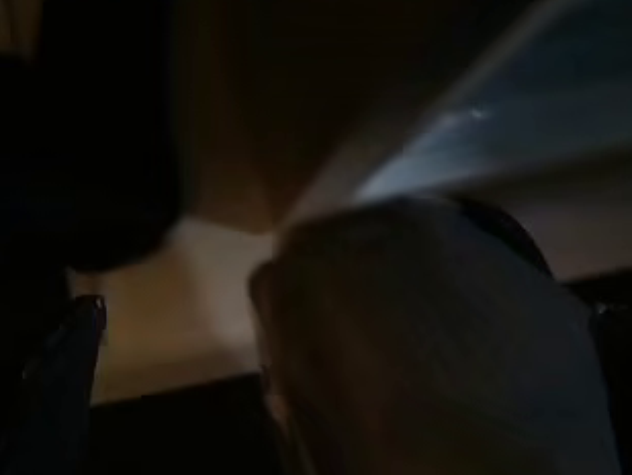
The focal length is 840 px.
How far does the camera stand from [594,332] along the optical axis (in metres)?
0.110

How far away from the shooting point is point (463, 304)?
148mm

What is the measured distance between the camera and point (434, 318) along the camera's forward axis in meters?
0.149

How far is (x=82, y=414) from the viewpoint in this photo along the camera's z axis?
0.332 feet
